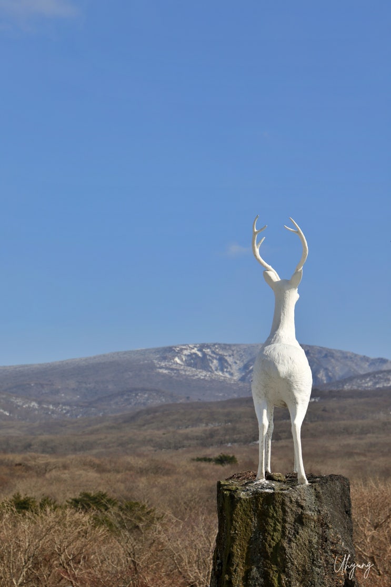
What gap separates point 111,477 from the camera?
37.6 metres

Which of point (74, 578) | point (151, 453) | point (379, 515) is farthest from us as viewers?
point (151, 453)

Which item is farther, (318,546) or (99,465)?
(99,465)

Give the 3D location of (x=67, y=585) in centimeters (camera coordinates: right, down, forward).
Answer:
(-264, 603, 1247)

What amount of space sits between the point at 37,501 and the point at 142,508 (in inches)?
264

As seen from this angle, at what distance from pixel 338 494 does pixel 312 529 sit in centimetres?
58

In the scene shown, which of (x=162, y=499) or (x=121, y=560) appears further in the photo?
(x=162, y=499)

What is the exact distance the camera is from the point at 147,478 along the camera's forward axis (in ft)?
122

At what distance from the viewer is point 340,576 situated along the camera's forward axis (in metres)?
6.25

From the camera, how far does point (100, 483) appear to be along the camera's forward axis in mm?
35156

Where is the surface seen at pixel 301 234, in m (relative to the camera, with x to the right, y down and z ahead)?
(1.24, -0.69, 7.06)

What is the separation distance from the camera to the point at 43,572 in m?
11.6

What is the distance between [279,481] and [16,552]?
7.76 m

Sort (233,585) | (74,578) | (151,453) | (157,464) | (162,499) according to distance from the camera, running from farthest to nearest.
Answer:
(151,453)
(157,464)
(162,499)
(74,578)
(233,585)

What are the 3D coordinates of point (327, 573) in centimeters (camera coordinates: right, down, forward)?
(136, 287, 620)

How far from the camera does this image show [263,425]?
268 inches

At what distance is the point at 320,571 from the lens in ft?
20.3

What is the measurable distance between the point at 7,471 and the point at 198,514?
1629 centimetres

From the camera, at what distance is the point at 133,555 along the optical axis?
39.9 ft

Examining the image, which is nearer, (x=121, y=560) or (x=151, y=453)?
(x=121, y=560)

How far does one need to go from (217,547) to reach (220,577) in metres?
0.35

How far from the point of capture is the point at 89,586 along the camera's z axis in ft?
40.0

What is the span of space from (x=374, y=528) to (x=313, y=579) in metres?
10.4
